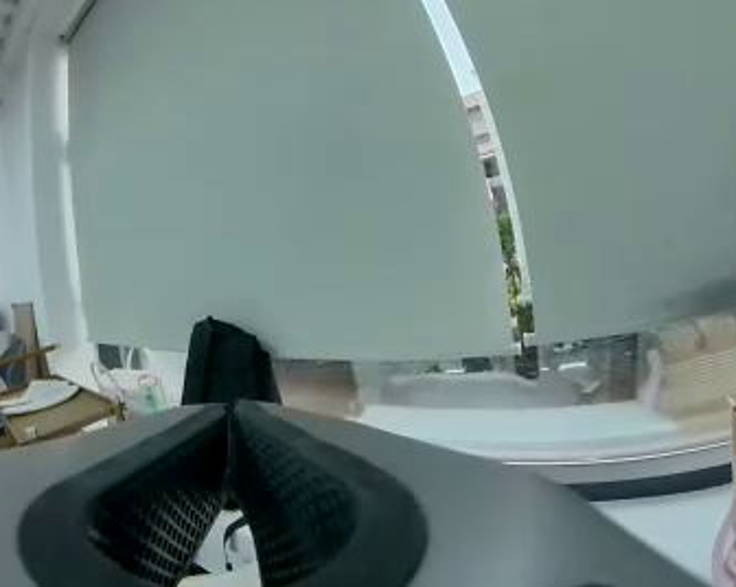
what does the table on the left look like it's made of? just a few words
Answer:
looks like wood
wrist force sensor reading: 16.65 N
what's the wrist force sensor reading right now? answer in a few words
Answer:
16.65 N
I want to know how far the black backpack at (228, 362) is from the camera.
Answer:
78.5cm
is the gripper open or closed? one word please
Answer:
closed
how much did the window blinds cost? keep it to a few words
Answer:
can't tell from the photo
